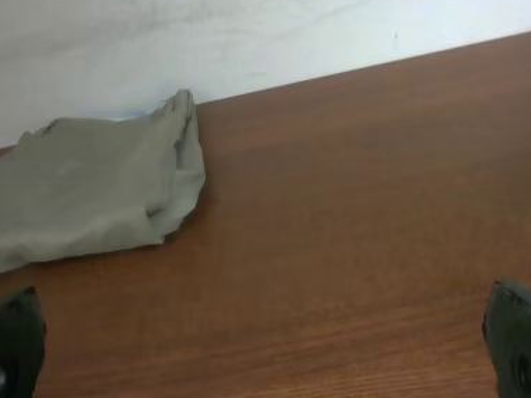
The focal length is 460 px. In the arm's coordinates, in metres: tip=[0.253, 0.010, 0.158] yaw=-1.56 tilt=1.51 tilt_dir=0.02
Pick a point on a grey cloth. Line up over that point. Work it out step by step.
Grey cloth: at (89, 191)
Spot straight below the gripper: below the picture
Error right in the picture: about -0.218 m
Error up in the picture: about 0.310 m
Picture right, in the arm's axes = (cos(yaw), sin(yaw)) = (cos(-1.56), sin(-1.56)) = (0.011, -1.000)
Picture up, in the arm's axes = (-sin(yaw), cos(yaw)) = (1.000, 0.011)
Move = error right * picture right + error up * picture up = -0.218 * (0.011, -1.000) + 0.310 * (1.000, 0.011) = (0.308, 0.221) m
Target = tip + move = (0.253, 0.010) + (0.308, 0.221) = (0.561, 0.231) m
Length of the move = sqrt(0.308^2 + 0.221^2) = 0.379 m
Lined up to begin with (within 0.02 m)? 0.379 >= 0.02, so no
